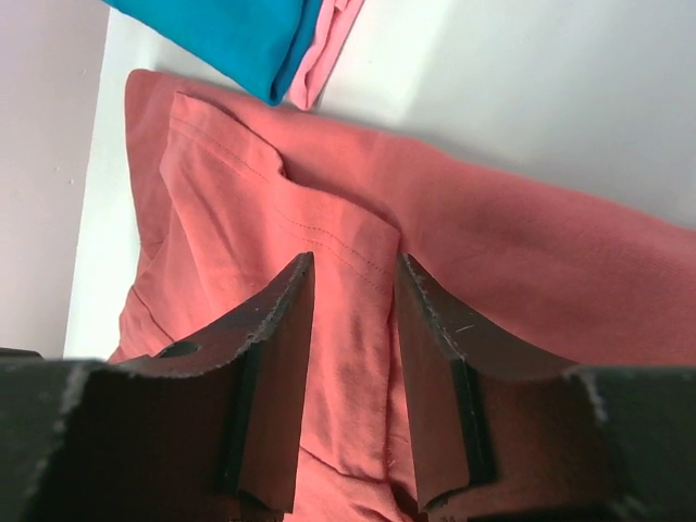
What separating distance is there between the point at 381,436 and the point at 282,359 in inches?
3.55

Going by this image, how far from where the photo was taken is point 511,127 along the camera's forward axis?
138 millimetres

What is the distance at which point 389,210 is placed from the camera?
0.168m

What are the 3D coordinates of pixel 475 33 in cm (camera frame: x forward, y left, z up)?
(14.4, -4.1, 7.8)

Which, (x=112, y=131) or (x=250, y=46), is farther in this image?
(x=112, y=131)

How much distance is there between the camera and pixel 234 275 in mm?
199

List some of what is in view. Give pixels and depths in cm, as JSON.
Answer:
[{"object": "folded-over sleeve", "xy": [348, 326], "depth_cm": 17.7}]

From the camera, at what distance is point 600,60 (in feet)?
0.398

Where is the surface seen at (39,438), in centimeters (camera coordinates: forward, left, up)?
(3.3, 2.5, -1.4)

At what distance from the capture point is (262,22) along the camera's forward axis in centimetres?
16.6

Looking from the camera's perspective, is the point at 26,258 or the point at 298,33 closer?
the point at 298,33

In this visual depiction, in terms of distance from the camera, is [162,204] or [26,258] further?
[26,258]

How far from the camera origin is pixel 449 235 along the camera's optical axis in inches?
6.11

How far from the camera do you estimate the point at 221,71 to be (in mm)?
178

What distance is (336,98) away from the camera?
18.0 centimetres

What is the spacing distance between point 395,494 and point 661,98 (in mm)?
160

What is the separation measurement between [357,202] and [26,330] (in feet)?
1.549

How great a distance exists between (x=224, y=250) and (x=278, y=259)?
2.7 centimetres
